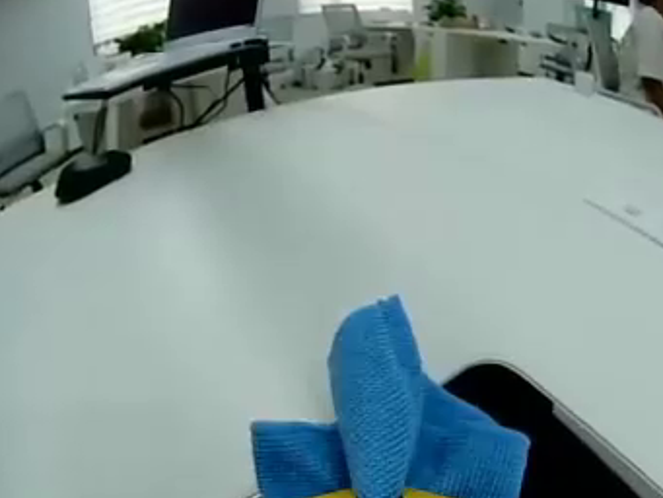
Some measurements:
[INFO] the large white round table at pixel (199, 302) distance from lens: 22 cm
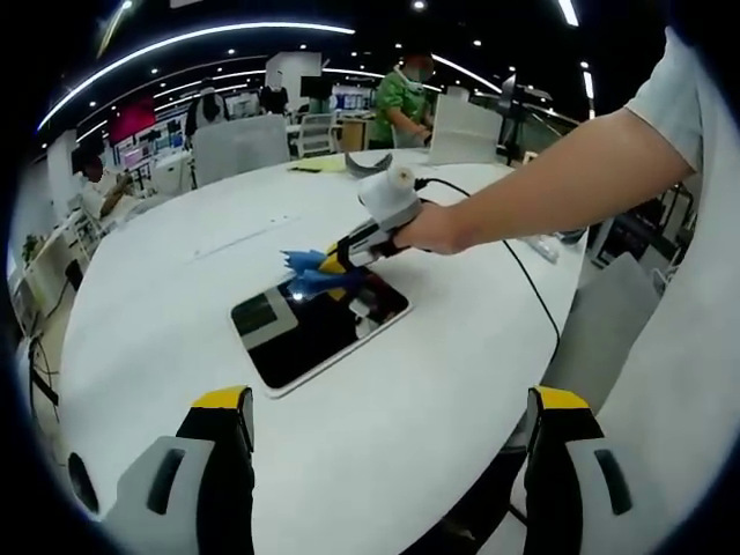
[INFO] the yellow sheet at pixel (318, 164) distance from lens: 95 cm
